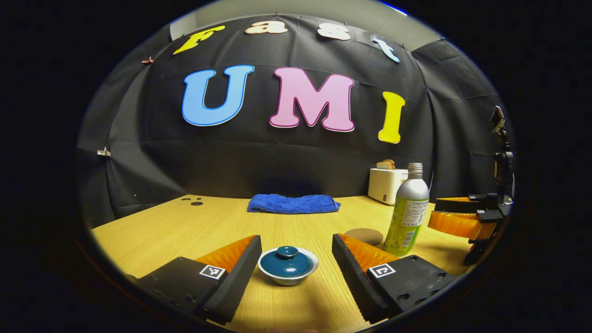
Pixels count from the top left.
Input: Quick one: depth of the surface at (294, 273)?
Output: 0.134m
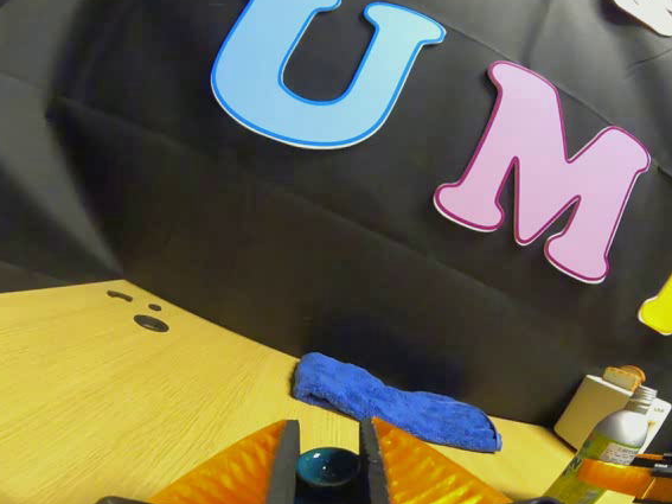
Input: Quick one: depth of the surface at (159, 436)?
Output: 0.285m
